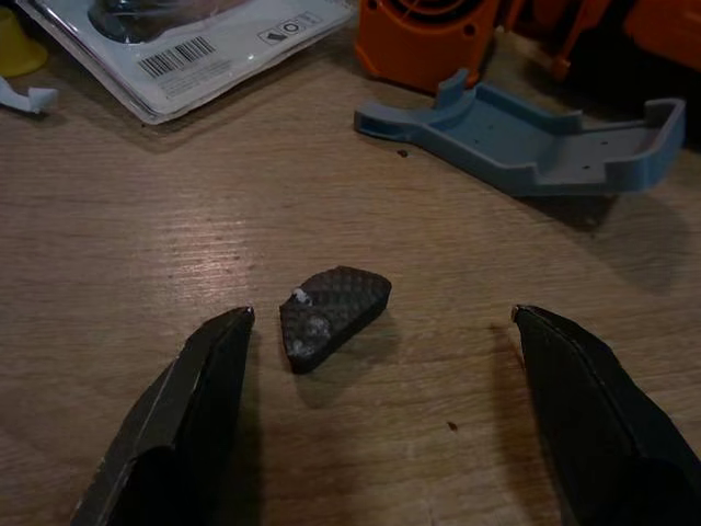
- Looking at this photo, what's the depth of the dark textured chip @ column 332, row 313? Report lengths in centimetres. Answer in JSON.
- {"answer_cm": 10.2}
- Looking at this photo, what's the depth of the point at column 491, row 342? Report lengths in centimetres. Answer in JSON.
- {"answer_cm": 11.4}
- Looking at this photo, what's the depth of the point at column 62, row 169? Report lengths in centimetres. Answer in JSON.
- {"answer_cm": 13.3}
- Looking at this photo, what's the depth of the point at column 137, row 287? Report lengths in centimetres. Answer in JSON.
- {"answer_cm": 11.4}
- Looking at this photo, what's the depth of the point at column 492, row 193? Report lengths in centimetres. Answer in JSON.
- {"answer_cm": 14.8}
